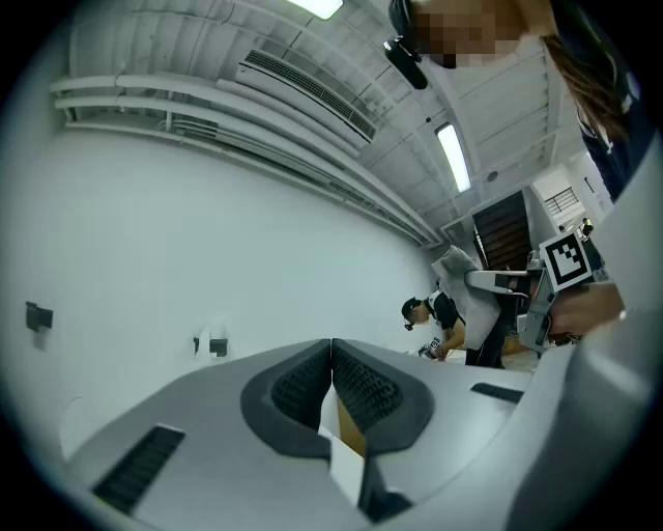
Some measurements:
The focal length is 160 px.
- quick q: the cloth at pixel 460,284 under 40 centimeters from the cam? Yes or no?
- Yes
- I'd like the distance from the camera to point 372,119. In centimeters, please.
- Roughly 126 centimeters from the viewpoint.
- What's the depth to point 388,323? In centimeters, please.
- That's 172 centimeters.
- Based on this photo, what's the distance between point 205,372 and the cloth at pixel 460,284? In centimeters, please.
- Looks like 37 centimeters.
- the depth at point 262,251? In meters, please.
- Maybe 1.10 meters.
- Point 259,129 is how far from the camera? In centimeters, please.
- Roughly 95 centimeters from the viewpoint.
